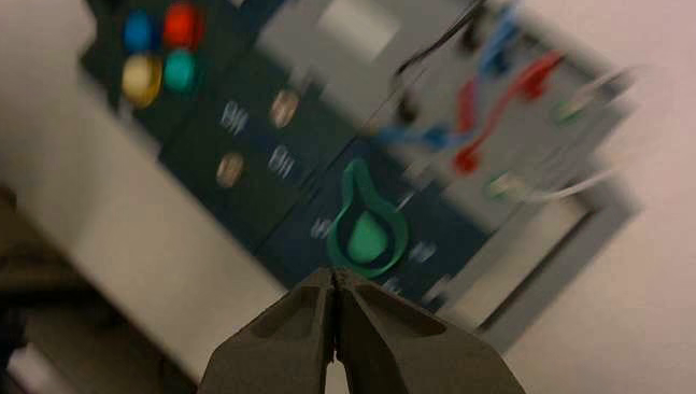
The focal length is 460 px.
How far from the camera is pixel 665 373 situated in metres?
0.309

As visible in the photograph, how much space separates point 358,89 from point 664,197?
219mm

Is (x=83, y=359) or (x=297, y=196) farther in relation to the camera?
(x=83, y=359)

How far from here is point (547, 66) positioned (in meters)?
0.270

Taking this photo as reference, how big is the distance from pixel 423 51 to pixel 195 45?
6.18 inches

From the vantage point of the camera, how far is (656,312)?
315 millimetres

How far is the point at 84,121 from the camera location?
0.407m

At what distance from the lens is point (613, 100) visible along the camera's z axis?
0.265m

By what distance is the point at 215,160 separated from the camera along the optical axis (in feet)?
0.986

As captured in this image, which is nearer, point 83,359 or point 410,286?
point 410,286

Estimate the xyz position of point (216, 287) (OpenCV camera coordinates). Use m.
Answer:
(-0.109, 0.076, 0.370)

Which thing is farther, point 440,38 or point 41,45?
point 41,45

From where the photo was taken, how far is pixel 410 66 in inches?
11.22

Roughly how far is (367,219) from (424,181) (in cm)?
4.1

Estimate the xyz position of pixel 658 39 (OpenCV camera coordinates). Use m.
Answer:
(0.217, -0.111, 0.342)

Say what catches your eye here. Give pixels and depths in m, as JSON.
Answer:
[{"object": "dial", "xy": [369, 230], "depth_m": 0.257}]

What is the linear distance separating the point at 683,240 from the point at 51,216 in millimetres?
507

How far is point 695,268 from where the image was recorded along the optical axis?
31.6 centimetres
